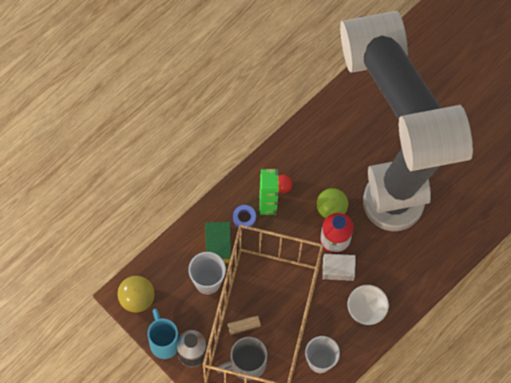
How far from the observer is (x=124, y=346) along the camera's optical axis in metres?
4.45

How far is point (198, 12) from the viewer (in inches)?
187.64

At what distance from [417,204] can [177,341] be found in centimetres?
61.9

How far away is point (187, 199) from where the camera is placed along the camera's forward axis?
4.58m

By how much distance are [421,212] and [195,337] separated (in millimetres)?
615

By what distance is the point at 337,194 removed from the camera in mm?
3666

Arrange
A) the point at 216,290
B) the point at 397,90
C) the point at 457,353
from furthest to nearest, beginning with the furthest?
1. the point at 457,353
2. the point at 216,290
3. the point at 397,90

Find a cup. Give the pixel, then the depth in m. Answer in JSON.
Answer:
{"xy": [322, 353], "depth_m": 3.610}

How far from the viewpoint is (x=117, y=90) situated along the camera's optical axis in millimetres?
4685

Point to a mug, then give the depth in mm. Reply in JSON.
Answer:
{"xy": [163, 337], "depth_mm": 3617}

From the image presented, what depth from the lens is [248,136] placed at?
464.6cm

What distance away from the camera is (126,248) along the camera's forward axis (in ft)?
14.88

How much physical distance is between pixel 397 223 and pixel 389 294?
6.54 inches

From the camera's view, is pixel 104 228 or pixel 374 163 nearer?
pixel 374 163

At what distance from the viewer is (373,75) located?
3229 mm

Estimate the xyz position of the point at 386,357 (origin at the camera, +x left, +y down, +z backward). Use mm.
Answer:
(-363, 461, -4451)

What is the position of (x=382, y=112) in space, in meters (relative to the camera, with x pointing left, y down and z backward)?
(-0.303, -0.189, -3.797)

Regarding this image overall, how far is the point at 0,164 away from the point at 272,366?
4.443ft

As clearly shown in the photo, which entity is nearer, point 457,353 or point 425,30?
point 425,30
